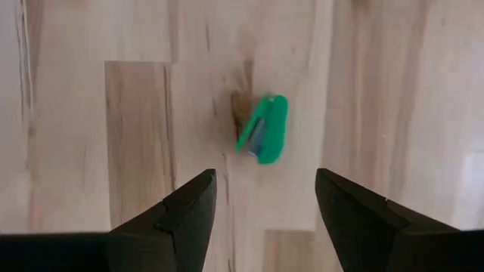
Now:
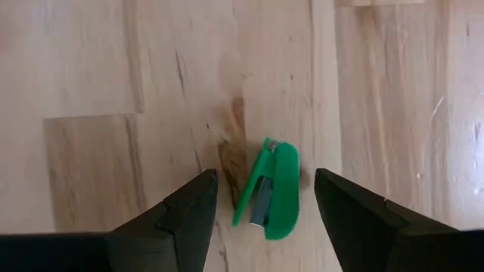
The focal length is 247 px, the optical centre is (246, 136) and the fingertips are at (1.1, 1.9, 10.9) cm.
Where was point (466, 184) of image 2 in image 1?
[421, 148]
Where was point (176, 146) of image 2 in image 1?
[199, 94]
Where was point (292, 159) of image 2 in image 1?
[284, 108]
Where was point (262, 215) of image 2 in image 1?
[257, 146]
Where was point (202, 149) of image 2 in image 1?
[218, 97]
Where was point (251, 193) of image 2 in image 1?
[250, 132]
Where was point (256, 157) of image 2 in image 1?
[257, 105]
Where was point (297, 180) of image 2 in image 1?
[286, 122]
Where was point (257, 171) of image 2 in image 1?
[257, 115]
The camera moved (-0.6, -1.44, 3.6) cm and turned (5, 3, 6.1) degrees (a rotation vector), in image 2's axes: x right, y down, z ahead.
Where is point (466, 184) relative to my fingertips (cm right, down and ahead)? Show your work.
Match in image 1: (421, 148)
Lens distortion: small
With the camera's turn undone = (421, 148) rotated by (-5, -3, -6.1) degrees = (404, 151)
Parallax in x = 404 - 466 = -62 px
Pixels from centre = 404 - 246 = 158 px
Depth = (focal length * move right - pixels from centre * move ahead) / parallax = (247 * (-0.6) - 158 * 3.6) / (-62) = (-148.2 - 568.8) / (-62) = -717 / (-62) = 11.6 cm
Right of the camera: about 10.5 cm
Down from the camera: about 2.3 cm
Offset = (right, down, depth) - fingertips = (10.5, 2.3, 11.6) - (1.1, 1.9, 10.9) = (9.4, 0.4, 0.7) cm
Would the fingertips close on that exact spot? no
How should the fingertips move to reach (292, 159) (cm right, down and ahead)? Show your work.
Match in image 1: (284, 108)
Lens distortion: small
With the camera's turn undone = (284, 108) rotated by (-5, -3, -6.1) degrees = (269, 127)
Parallax in y = 127 - 159 = -32 px
Pixels from centre = 127 - 136 = -9 px
Depth = (focal length * move down - pixels from centre * move ahead) / parallax = (247 * (-1.44) - (-9) * 3.6) / (-32) = (-355.68 - (-32.4)) / (-32) = -323.28 / (-32) = 10.1 cm
Right of the camera = (x - centre x) * depth / focal length = (292 - 246) * 10.1 / 247 = 1.9 cm
Down from the camera = (y - centre y) * depth / focal length = (159 - 136) * 10.1 / 247 = 0.9 cm
Offset = (right, down, depth) - fingertips = (1.9, 0.9, 10.1) - (1.1, 1.9, 10.9) = (0.8, -1.0, -0.8) cm
Would the fingertips close on that exact spot? maybe
